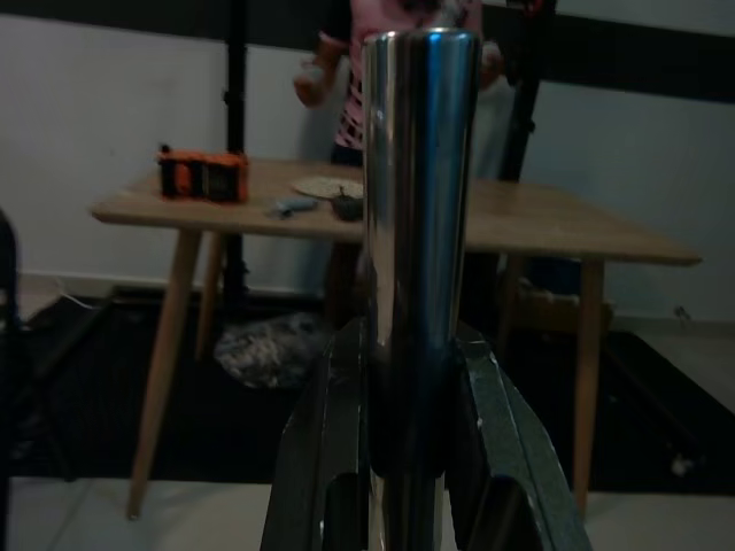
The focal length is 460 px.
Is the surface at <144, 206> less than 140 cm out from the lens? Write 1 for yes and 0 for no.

1

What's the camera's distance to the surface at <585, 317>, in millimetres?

907 mm

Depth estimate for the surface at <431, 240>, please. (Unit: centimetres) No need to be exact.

7 cm

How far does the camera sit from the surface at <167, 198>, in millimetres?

773 mm

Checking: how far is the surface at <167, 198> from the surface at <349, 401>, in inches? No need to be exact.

31 in

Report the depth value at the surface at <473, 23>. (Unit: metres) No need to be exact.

1.13 m

